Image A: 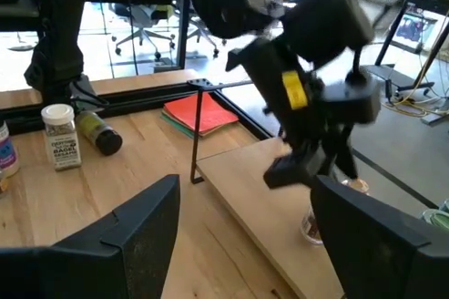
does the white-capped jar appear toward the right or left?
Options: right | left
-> left
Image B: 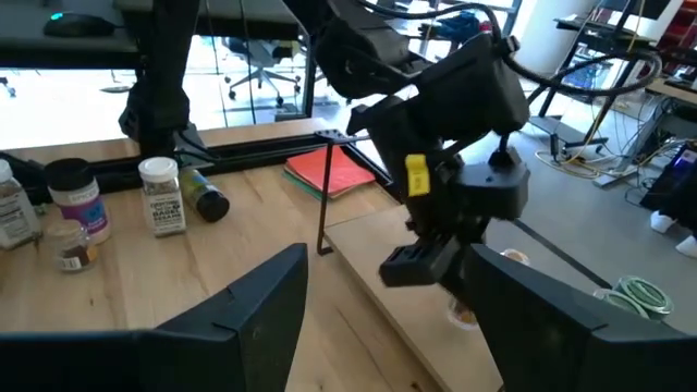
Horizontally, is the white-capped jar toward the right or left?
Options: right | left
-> left
